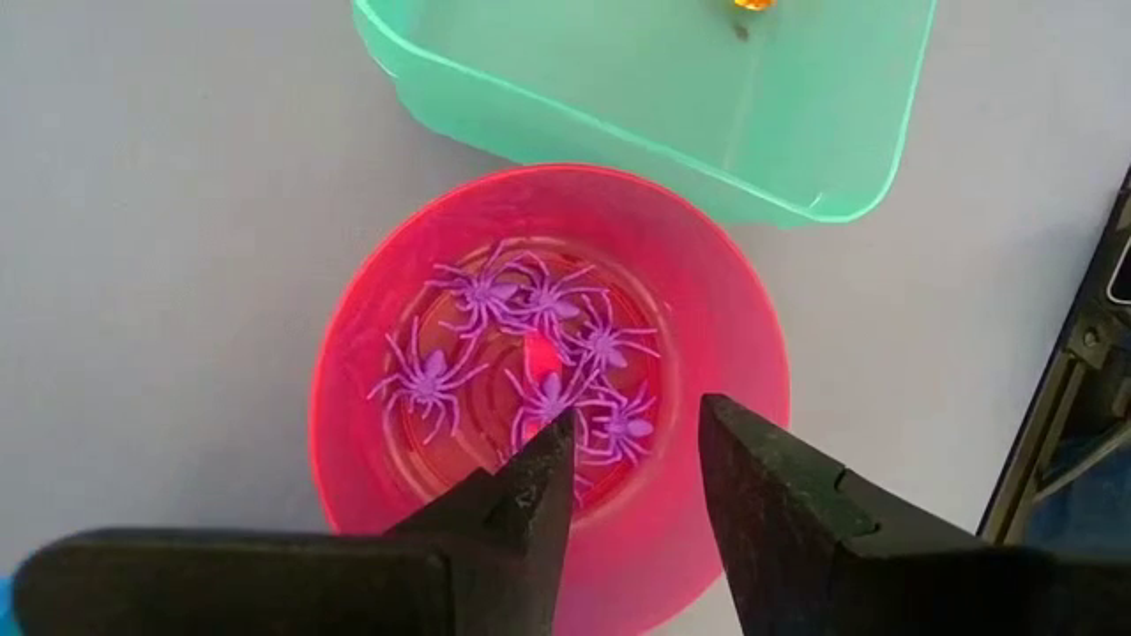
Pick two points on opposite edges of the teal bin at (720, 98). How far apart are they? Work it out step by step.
Physical size ≈ 12.6 cm
Opposite edges: (412, 113), (909, 113)
Apparent size = 909 − 412 = 497 px
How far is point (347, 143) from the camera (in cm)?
16.2
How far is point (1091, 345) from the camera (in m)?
0.246
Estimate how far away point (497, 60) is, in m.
0.173
